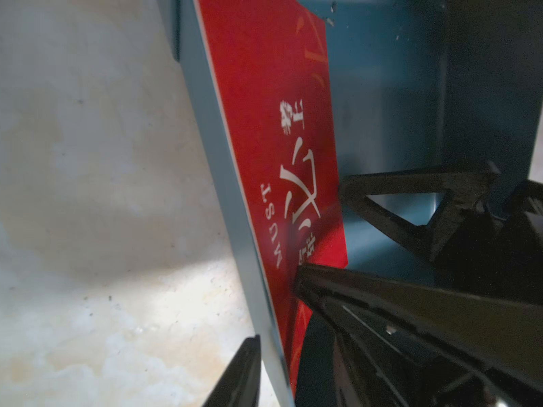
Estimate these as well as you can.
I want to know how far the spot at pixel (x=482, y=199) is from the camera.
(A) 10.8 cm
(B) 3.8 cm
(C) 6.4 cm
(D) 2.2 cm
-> A
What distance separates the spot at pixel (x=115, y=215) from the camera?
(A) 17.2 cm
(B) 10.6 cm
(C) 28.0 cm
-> B
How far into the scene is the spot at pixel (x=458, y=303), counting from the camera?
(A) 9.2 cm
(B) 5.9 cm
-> B
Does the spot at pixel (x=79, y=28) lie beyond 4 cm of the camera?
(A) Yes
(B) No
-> A
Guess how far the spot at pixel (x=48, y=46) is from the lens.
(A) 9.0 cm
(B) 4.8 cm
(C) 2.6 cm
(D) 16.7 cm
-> A
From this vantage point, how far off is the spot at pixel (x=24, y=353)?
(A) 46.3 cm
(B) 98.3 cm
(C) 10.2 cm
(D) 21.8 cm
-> C
